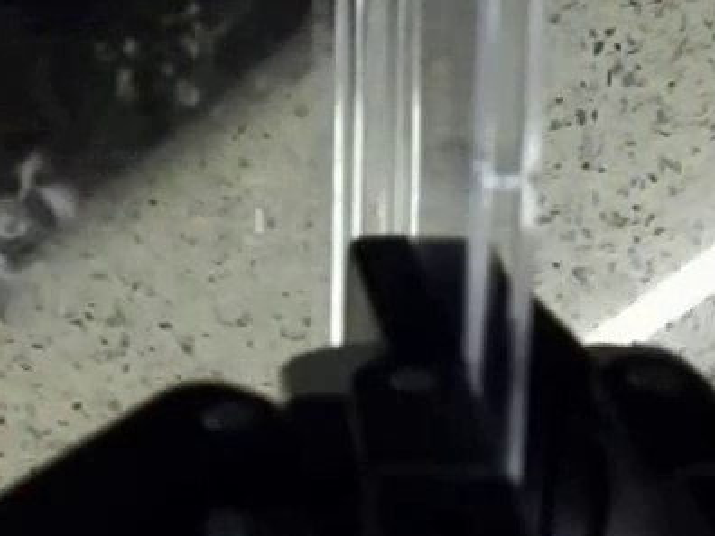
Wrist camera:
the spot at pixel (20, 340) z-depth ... 38 cm
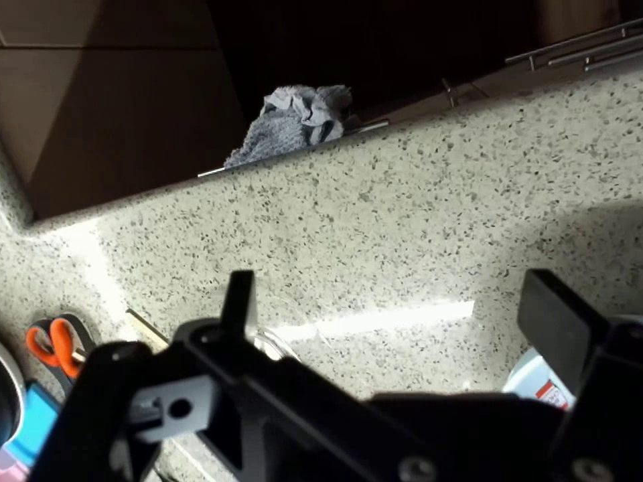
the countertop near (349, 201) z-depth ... 40 cm
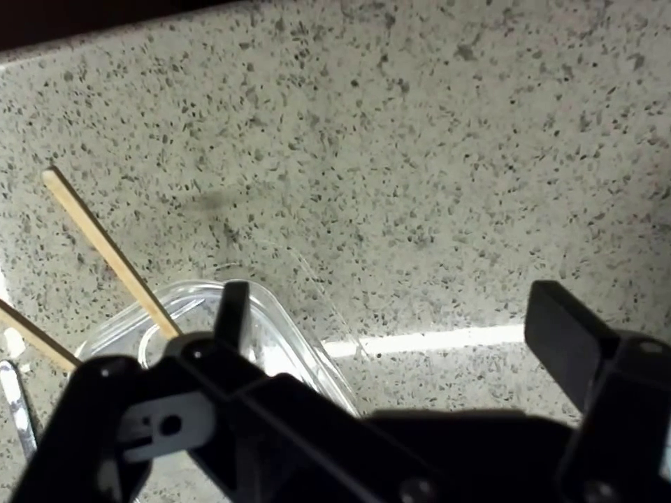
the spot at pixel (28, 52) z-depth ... 28 cm
